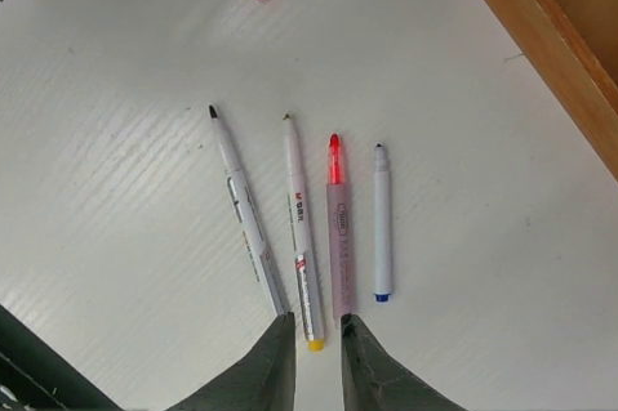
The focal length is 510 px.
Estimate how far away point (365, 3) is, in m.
0.244
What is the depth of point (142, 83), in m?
0.264
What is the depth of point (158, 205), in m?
0.280
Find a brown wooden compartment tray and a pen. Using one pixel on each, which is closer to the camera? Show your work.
Brown wooden compartment tray: at (609, 26), depth ≈ 23.4 cm
Pen: at (296, 199), depth ≈ 26.5 cm
Compare the depths: 23.4 < 26.5
Closer to the camera: brown wooden compartment tray
